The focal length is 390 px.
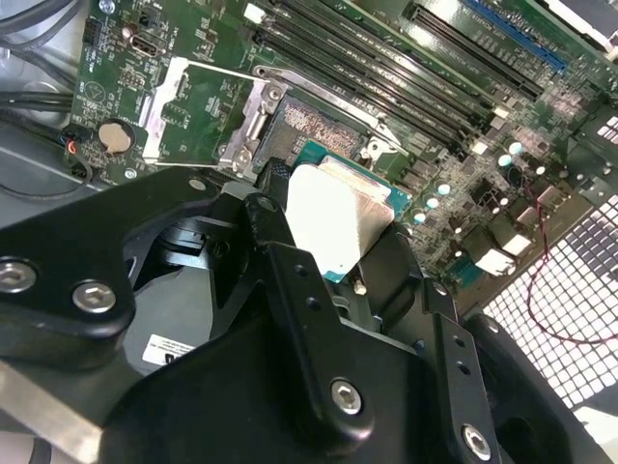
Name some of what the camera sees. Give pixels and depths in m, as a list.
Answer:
- cpu [338,217]: 0.144 m

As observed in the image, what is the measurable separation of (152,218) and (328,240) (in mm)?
79

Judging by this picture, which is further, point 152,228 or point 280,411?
point 152,228

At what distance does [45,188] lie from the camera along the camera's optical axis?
0.786ft

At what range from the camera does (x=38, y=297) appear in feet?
0.18

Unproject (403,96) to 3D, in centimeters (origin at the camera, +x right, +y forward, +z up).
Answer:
(5.7, 22.7, 8.0)

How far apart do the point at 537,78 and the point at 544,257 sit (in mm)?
111

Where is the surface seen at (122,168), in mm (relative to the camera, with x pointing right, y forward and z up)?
(-126, 260, 42)

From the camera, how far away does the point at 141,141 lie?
24.9 centimetres

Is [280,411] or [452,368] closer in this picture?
[280,411]

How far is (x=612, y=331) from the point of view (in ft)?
0.63

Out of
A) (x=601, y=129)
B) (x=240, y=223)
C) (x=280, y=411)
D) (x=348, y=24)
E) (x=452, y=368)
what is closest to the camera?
(x=280, y=411)

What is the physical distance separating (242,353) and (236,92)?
194mm

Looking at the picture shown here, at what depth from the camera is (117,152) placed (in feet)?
0.83

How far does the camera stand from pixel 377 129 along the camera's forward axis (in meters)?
0.24

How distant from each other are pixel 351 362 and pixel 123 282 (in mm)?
42

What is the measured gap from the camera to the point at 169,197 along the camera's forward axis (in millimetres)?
93

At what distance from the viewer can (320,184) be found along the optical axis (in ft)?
0.45
